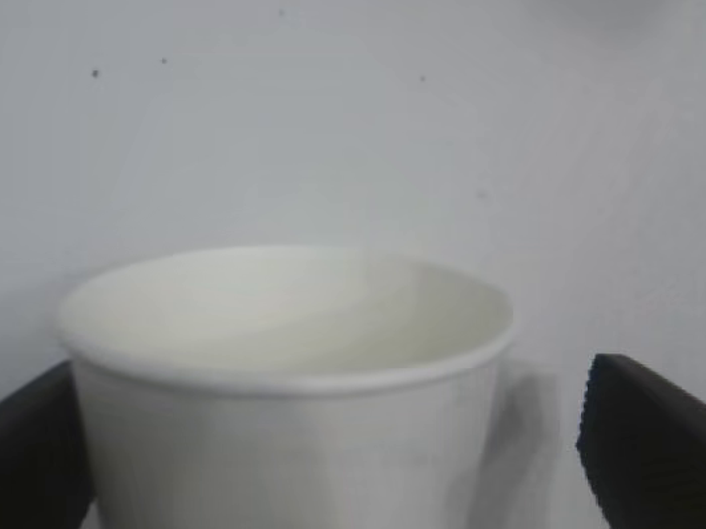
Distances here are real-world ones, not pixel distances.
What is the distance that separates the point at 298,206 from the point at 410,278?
2.5 cm

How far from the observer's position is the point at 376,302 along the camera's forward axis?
0.419ft

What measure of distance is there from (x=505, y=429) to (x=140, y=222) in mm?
78

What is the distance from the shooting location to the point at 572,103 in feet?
0.397

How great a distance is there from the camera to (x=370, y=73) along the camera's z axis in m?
0.124

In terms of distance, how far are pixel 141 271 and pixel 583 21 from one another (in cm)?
9.1

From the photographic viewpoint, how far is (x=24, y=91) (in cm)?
13.0

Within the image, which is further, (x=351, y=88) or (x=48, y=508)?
(x=351, y=88)

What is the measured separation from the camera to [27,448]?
0.096m

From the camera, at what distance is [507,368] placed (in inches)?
4.98

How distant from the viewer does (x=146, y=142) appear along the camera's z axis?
0.422 ft

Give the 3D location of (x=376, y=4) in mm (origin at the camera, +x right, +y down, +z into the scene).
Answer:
(4, -47, 122)

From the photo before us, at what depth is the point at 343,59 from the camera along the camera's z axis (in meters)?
0.124

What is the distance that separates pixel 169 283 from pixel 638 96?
9.0 cm

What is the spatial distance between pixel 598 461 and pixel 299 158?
7.5 centimetres

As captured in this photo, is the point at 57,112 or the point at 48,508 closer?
the point at 48,508

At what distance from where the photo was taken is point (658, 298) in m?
0.123

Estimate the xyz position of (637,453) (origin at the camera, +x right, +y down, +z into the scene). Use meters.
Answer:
(0.043, 0.029, 0.106)

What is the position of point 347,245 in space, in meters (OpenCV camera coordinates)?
(-0.001, -0.004, 0.127)

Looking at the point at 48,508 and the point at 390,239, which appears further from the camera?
the point at 390,239

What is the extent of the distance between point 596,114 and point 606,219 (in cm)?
1.9
